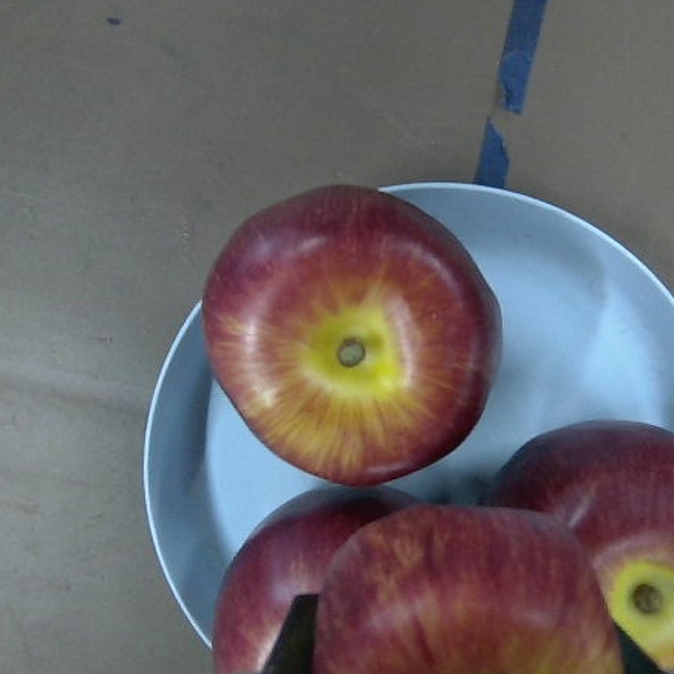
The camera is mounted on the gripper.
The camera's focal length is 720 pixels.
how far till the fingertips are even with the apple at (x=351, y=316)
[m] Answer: 0.011 metres.
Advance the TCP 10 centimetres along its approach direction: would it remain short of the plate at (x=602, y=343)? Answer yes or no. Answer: No.
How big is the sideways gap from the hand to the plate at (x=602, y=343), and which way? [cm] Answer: 5.4 centimetres to the right.
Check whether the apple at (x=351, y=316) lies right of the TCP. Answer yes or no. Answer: No.
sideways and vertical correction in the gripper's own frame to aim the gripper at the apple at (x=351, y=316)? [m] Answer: 0.021 metres to the left; 0.070 metres up.
